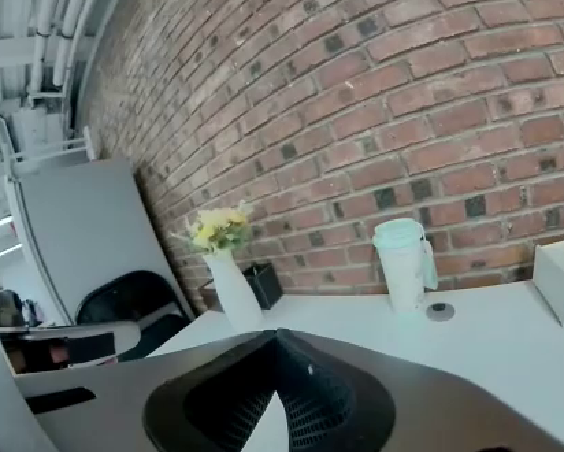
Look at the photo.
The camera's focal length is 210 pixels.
From the camera, how far is the flowers located at <219, 229>, in millimetres? Answer in JSON. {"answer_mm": 476}
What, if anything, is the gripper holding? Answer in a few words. Nothing
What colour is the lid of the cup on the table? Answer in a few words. Pale mint green
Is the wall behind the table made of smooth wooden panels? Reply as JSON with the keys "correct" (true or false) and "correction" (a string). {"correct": false, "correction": "The wall behind the table is made of bricks."}
Estimate the camera's range to the point at <277, 358>. Answer in millimetres. Answer in JSON. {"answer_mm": 95}
